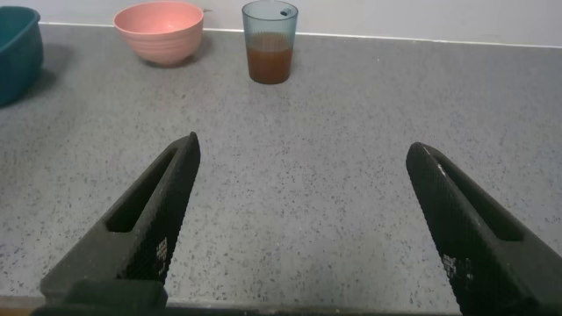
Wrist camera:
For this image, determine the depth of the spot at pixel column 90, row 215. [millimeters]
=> 294 millimeters
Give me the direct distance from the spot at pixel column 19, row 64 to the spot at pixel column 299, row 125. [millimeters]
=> 409 millimeters
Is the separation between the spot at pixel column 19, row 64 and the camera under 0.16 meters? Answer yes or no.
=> no
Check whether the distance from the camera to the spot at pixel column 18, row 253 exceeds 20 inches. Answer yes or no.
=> no
